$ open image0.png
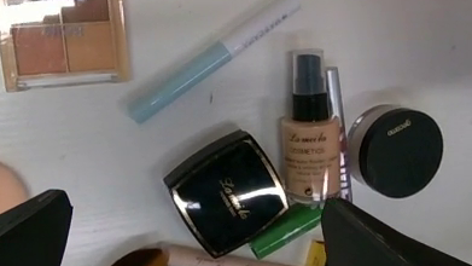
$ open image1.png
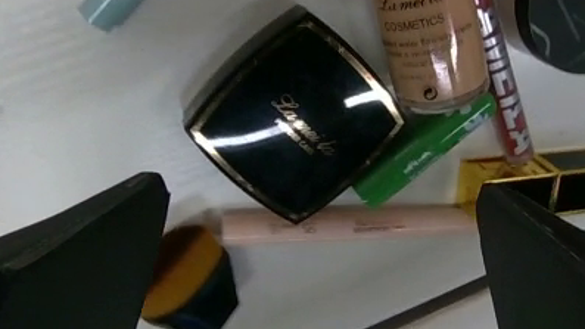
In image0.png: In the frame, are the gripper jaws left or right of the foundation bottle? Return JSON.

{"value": "left"}

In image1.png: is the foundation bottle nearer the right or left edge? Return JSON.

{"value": "right"}

